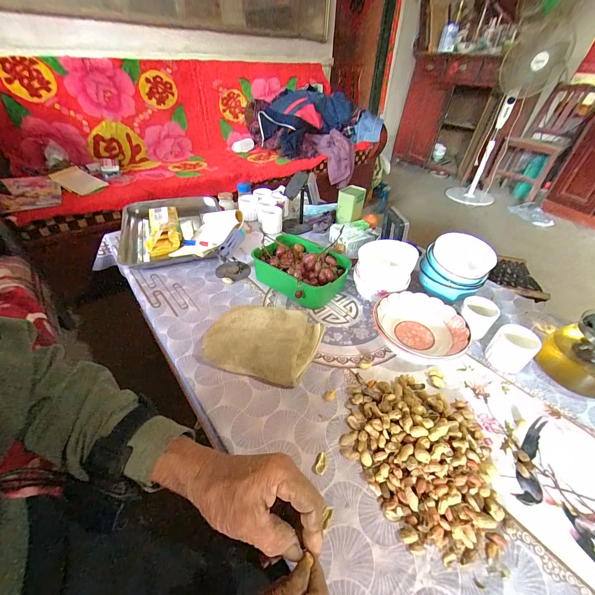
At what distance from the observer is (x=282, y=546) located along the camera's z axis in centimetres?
23.8

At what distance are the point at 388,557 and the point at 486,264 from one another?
538 mm

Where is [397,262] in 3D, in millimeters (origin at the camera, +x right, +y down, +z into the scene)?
(224, -78, 632)

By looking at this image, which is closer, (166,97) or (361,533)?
(361,533)

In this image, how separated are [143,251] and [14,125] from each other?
1.204 m

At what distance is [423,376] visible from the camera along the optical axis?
0.510 meters

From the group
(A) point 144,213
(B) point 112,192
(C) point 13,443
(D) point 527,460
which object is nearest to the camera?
(C) point 13,443

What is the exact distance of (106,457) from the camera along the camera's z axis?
0.268m

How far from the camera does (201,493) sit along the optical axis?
253mm

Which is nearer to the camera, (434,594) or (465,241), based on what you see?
(434,594)

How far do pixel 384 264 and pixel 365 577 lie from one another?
20.41 inches

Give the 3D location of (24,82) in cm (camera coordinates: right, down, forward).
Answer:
(-126.0, -99.3, 129.8)

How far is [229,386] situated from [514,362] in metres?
0.522

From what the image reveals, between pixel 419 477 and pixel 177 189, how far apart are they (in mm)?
1495

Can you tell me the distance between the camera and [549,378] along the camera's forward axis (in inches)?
20.44

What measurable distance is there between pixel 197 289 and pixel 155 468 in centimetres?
46.0

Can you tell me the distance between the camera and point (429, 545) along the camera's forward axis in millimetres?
331

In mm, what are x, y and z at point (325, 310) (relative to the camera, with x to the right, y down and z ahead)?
(64, 30, 639)

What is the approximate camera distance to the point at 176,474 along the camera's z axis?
0.265 metres

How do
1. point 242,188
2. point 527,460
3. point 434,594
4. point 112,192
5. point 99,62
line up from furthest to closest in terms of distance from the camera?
1. point 99,62
2. point 112,192
3. point 242,188
4. point 527,460
5. point 434,594

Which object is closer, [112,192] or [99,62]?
[112,192]

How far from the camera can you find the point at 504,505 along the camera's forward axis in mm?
364

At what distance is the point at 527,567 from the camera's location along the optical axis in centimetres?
32.3
